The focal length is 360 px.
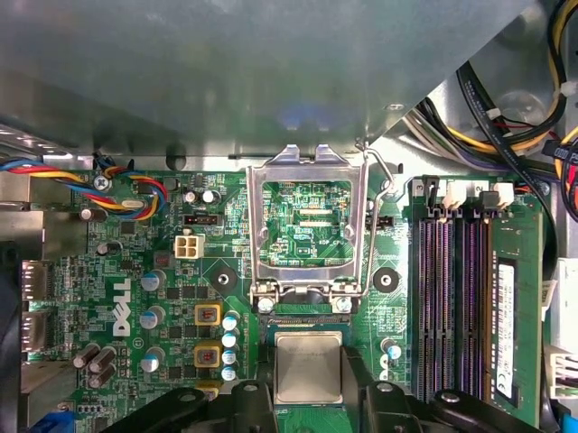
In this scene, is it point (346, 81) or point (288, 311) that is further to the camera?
point (288, 311)

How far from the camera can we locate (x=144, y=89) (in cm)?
8.8

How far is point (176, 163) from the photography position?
0.173 m

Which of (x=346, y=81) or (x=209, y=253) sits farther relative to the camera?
(x=209, y=253)

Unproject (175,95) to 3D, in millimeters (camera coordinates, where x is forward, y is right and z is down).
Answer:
(91, -29, -32)

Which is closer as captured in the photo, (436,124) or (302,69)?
(302,69)

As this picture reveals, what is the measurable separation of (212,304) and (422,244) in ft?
0.323

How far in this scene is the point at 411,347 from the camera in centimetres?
16.6

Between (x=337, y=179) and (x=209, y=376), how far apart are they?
0.345ft

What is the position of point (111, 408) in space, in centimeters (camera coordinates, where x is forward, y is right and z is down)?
(16.2, -8.1, 8.6)

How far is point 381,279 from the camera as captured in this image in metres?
0.167

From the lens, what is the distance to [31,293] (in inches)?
6.12

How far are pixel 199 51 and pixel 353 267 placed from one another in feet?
0.385

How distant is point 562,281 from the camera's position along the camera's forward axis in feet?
0.577

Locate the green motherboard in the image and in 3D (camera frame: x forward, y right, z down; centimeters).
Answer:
(136, 271), at (16.3, -7.0, 2.3)

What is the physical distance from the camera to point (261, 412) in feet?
0.304

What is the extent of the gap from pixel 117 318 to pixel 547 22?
0.256m

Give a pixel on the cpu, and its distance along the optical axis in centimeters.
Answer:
(309,365), 15.7 centimeters

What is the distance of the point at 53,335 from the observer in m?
0.161
